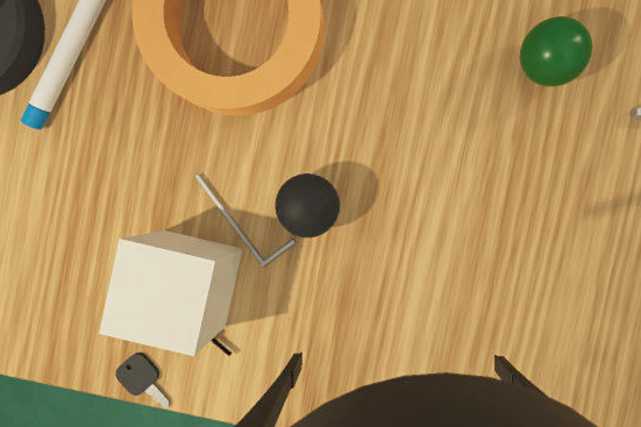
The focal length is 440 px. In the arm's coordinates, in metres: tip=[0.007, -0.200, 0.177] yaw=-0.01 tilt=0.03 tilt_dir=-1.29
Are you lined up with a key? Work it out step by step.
Key: pixel (141, 378)
Spot straight below the gripper: (381, 279)
Offset right in the image ≈ -0.160 m
Offset up in the image ≈ -0.068 m
Image right, in the arm's axes = (cos(yaw), sin(yaw)) = (cos(-0.01), sin(-0.01)) = (1.000, -0.010)
Image up, in the arm's axes = (-sin(yaw), cos(yaw)) = (0.010, 1.000)
Move = offset right * image right + offset up * image up = -0.160 * (1.000, -0.010) + (-0.068) * (0.010, 1.000) = (-0.161, -0.066) m
New position = tip + move = (0.007, -0.200) + (-0.161, -0.066) = (-0.154, -0.266) m
Distance to move = sqrt((-0.161)^2 + (-0.066)^2) = 0.174 m
Lined up (within 0.02 m)? 0.174 >= 0.02, so no
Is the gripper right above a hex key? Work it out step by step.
Hex key: pixel (240, 230)
Spot straight below the gripper: (381, 279)
Offset right in the image ≈ -0.092 m
Offset up in the image ≈ 0.032 m
Image right, in the arm's axes = (cos(yaw), sin(yaw)) = (cos(-0.01), sin(-0.01)) = (1.000, -0.010)
Image up, in the arm's axes = (-sin(yaw), cos(yaw)) = (0.010, 1.000)
Move = offset right * image right + offset up * image up = -0.092 * (1.000, -0.010) + 0.032 * (0.010, 1.000) = (-0.092, 0.033) m
New position = tip + move = (0.007, -0.200) + (-0.092, 0.033) = (-0.085, -0.167) m
Distance to move = sqrt((-0.092)^2 + 0.033^2) = 0.098 m
Lined up (within 0.02 m)? 0.098 >= 0.02, so no
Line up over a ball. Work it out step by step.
Ball: pixel (307, 205)
Spot straight below the gripper: (381, 279)
Offset right in the image ≈ -0.043 m
Offset up in the image ≈ 0.050 m
Image right, in the arm's axes = (cos(yaw), sin(yaw)) = (cos(-0.01), sin(-0.01)) = (1.000, -0.010)
Image up, in the arm's axes = (-sin(yaw), cos(yaw)) = (0.010, 1.000)
Move = offset right * image right + offset up * image up = -0.043 * (1.000, -0.010) + 0.050 * (0.010, 1.000) = (-0.042, 0.050) m
New position = tip + move = (0.007, -0.200) + (-0.042, 0.050) = (-0.035, -0.150) m
Distance to move = sqrt((-0.042)^2 + 0.050^2) = 0.065 m
Lined up before the move (within 0.02 m)? 0.065 >= 0.02, so no
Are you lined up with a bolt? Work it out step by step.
Bolt: pixel (221, 347)
Spot straight below the gripper: (381, 279)
Offset right in the image ≈ -0.106 m
Offset up in the image ≈ -0.045 m
Image right, in the arm's axes = (cos(yaw), sin(yaw)) = (cos(-0.01), sin(-0.01)) = (1.000, -0.010)
Image up, in the arm's axes = (-sin(yaw), cos(yaw)) = (0.010, 1.000)
Move = offset right * image right + offset up * image up = -0.106 * (1.000, -0.010) + (-0.045) * (0.010, 1.000) = (-0.106, -0.044) m
New position = tip + move = (0.007, -0.200) + (-0.106, -0.044) = (-0.099, -0.244) m
Distance to move = sqrt((-0.106)^2 + (-0.044)^2) = 0.115 m
Lined up (within 0.02 m)? 0.115 >= 0.02, so no
